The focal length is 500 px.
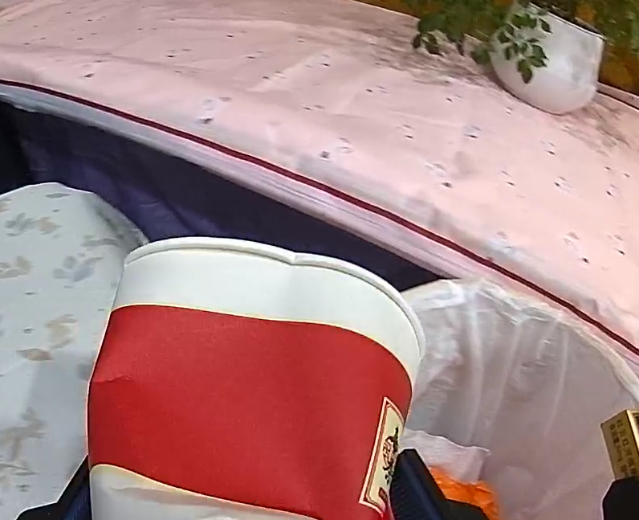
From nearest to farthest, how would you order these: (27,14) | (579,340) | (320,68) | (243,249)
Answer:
(243,249)
(579,340)
(320,68)
(27,14)

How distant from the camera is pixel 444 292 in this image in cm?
31.9

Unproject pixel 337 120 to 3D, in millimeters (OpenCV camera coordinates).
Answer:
(18, -121, 416)

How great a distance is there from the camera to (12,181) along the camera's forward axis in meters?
0.653

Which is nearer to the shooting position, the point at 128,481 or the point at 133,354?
the point at 128,481

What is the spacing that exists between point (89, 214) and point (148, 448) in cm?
29.3

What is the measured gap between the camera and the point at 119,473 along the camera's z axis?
0.081 meters

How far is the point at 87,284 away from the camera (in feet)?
0.923

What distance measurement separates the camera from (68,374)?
0.756 ft

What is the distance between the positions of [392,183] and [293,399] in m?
0.270

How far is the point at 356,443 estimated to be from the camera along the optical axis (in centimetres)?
9.8

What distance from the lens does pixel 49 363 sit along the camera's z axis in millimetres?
232

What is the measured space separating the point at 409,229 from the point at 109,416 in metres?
0.280

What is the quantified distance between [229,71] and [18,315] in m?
0.338

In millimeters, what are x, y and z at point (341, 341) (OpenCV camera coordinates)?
(5, 19, 115)

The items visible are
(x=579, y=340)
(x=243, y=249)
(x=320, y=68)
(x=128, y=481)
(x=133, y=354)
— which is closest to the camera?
(x=128, y=481)

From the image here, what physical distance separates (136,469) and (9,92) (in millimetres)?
512

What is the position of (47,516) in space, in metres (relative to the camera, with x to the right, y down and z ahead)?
(-0.050, 0.047, 0.073)

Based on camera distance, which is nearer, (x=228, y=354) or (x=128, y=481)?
(x=128, y=481)

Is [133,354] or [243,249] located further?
[243,249]

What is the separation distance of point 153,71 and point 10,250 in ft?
0.734

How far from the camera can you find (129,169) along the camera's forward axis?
24.75 inches

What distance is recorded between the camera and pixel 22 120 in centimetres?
62.0
